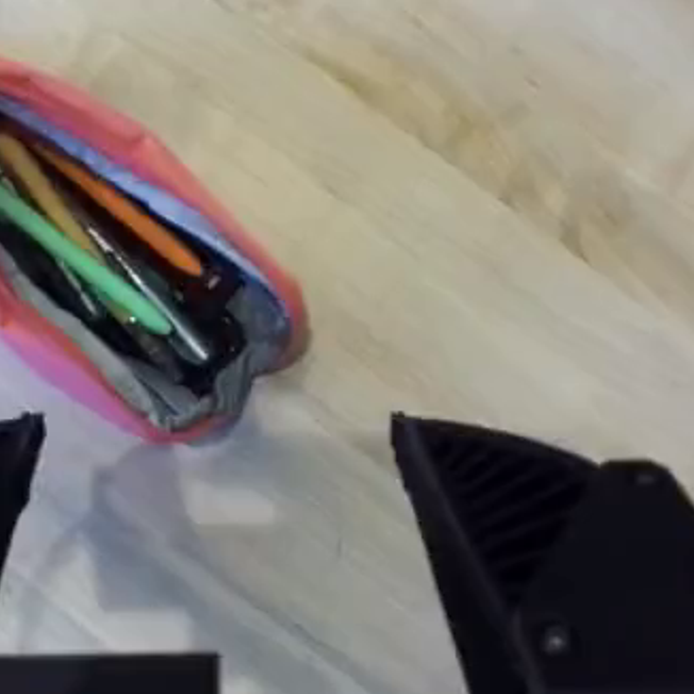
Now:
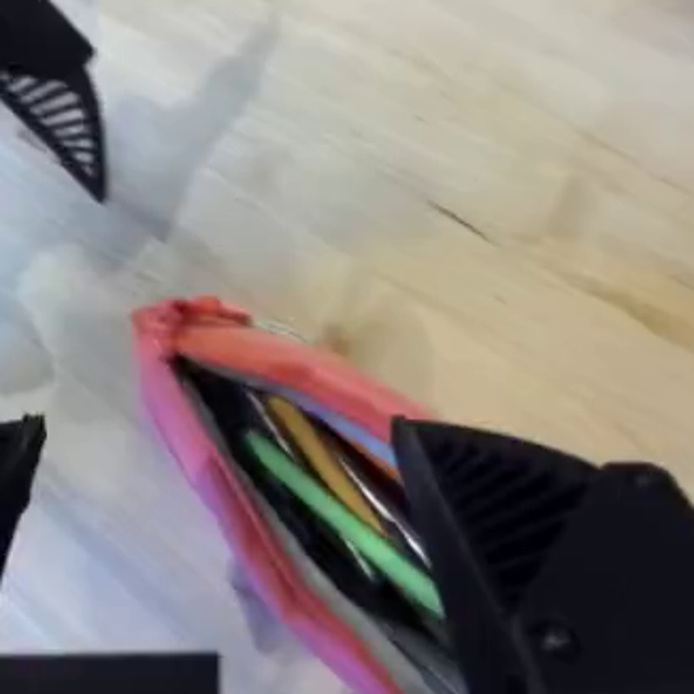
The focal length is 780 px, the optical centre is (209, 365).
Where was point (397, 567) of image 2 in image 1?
[120, 294]
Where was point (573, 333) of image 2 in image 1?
[292, 96]
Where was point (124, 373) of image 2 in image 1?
out of view
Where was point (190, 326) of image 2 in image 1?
out of view
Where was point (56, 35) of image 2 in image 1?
out of view
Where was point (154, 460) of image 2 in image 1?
out of view
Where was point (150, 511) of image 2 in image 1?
out of view
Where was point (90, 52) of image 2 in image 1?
out of view
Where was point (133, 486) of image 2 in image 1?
out of view
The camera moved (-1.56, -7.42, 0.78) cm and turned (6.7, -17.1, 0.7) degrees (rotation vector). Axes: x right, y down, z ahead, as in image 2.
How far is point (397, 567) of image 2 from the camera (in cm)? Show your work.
Same point in image 1: (120, 294)
Lens distortion: small
Corrected for the turn = (120, 294) rotated by (-6.7, 17.1, -0.7) degrees = (355, 385)
Parallax in y = 385 - 567 = -182 px
Pixels from centre = 385 - 365 = 20 px
Depth = (focal length * move down - pixels from centre * move ahead) / parallax = (780 * (-7.42) - 20 * 0.78) / (-182) = (-5787.6 - 15.6) / (-182) = -5803.2 / (-182) = 31.9 cm
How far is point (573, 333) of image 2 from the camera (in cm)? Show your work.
Same point in image 1: (292, 96)
Lens distortion: small
Corrected for the turn = (292, 96) rotated by (-6.7, 17.1, -0.7) degrees = (533, 176)
Parallax in y = 176 - 333 = -157 px
Pixels from centre = 176 - 365 = -189 px
Depth = (focal length * move down - pixels from centre * move ahead) / parallax = (780 * (-7.42) - (-189) * 0.78) / (-157) = (-5787.6 - (-147.42)) / (-157) = -5640.18 / (-157) = 35.9 cm
